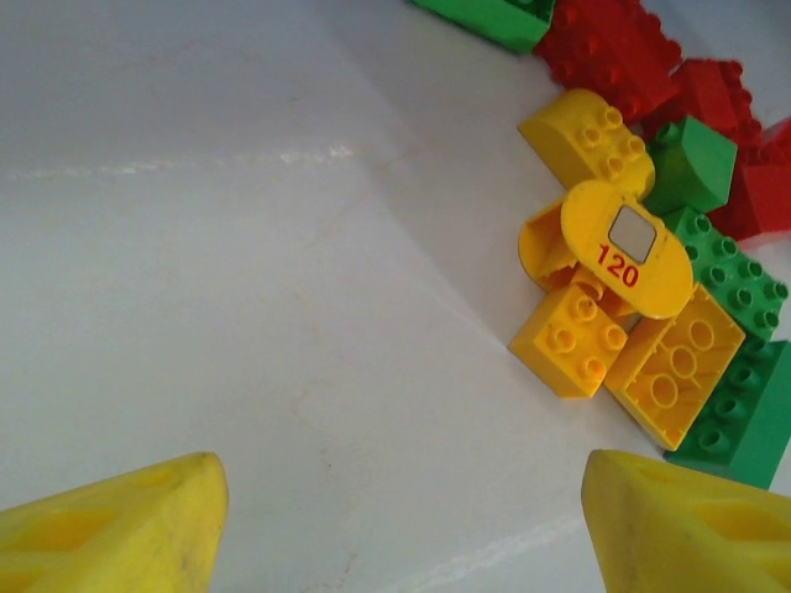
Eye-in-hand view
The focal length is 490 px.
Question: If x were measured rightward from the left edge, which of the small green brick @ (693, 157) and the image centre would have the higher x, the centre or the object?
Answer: The object

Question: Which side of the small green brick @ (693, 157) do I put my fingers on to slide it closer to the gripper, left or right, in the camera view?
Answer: Right

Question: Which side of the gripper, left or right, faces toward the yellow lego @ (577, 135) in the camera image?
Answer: Right

